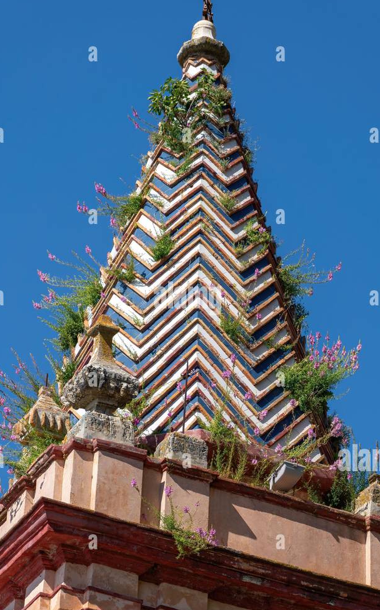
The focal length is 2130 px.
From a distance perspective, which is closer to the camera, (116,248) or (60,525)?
(60,525)

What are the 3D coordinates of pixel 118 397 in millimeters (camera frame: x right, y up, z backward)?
(-705, -912, -21006)

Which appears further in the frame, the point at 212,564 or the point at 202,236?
the point at 202,236

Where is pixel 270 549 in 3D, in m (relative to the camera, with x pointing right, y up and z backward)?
(0.79, -2.40, -20.99)

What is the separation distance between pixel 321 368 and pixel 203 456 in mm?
3433

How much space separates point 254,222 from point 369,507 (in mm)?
5584

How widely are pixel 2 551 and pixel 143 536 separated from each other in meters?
1.41

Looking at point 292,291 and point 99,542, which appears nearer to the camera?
point 99,542

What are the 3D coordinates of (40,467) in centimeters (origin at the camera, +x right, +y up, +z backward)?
(-145, -158, -2078)

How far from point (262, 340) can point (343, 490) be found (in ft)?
8.92

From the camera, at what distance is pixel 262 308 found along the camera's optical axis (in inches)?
986

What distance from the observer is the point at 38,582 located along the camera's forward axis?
65.1 feet

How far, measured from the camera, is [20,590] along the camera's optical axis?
20.2 metres

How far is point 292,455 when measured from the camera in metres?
22.2

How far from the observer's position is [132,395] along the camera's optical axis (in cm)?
2121

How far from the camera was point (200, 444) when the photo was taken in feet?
69.4

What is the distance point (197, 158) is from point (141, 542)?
327 inches

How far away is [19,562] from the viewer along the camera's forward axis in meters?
20.0

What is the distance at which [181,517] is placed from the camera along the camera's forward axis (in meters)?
20.4

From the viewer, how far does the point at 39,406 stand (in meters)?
22.1

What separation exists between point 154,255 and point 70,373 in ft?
6.27
